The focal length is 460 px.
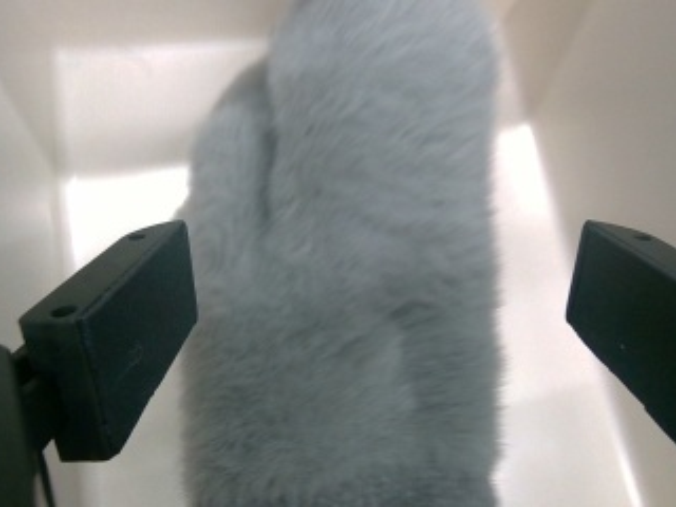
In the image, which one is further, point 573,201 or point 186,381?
point 573,201

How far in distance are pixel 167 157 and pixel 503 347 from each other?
16.3 cm

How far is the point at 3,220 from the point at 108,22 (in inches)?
3.56

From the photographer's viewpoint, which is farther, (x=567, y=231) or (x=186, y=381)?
(x=567, y=231)

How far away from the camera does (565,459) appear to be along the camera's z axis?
0.609 feet

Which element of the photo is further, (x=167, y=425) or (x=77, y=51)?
(x=77, y=51)

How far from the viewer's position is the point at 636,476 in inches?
7.44

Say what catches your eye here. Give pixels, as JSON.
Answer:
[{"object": "grey mitten", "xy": [349, 263]}]

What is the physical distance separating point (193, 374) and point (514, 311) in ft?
0.444

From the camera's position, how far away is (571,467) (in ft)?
0.608

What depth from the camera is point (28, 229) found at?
166 millimetres

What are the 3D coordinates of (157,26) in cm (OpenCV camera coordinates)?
(-7.5, -9.5, 19.3)

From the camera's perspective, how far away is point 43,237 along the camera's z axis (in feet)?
0.568

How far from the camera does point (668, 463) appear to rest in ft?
0.607

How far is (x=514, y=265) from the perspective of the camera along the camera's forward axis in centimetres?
20.6

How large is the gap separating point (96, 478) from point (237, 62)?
0.176 meters

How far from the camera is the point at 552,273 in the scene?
0.207m

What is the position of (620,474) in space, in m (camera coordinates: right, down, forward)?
(0.119, 0.094, 0.189)
